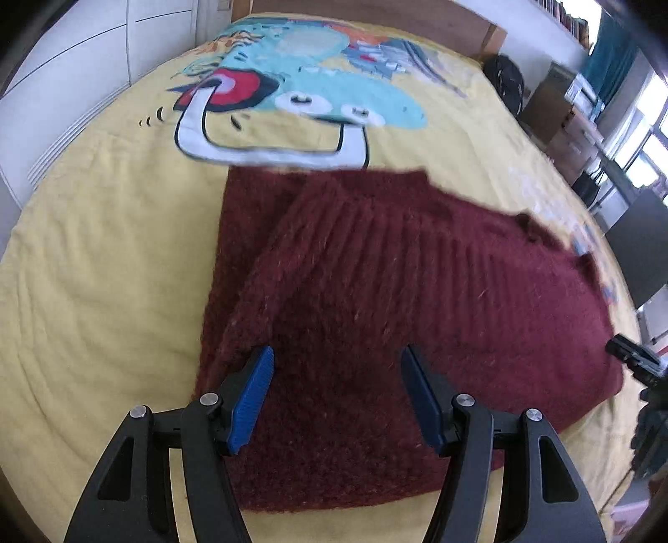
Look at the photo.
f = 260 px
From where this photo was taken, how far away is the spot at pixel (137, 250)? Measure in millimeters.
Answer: 149 millimeters or so.
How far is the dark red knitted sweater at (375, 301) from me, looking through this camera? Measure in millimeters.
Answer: About 146 millimeters from the camera.
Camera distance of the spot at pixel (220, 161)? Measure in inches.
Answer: It's about 8.1 inches away.
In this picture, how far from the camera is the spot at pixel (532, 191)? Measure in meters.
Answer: It's about 0.340 meters away.
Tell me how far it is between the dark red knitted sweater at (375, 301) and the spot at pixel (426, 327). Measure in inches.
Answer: Looks like 1.4 inches.
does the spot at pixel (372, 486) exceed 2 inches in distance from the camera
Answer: yes
